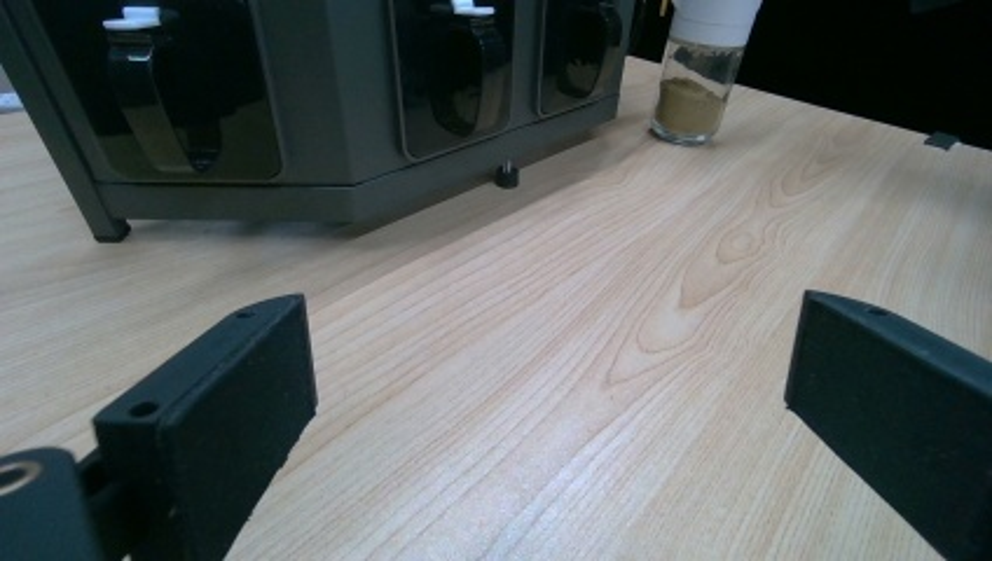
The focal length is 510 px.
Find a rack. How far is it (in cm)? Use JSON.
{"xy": [340, 115], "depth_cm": 21.6}
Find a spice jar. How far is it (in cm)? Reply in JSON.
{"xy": [700, 80], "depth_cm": 40.4}
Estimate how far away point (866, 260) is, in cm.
30.1
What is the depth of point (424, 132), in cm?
25.7
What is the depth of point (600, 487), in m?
0.165
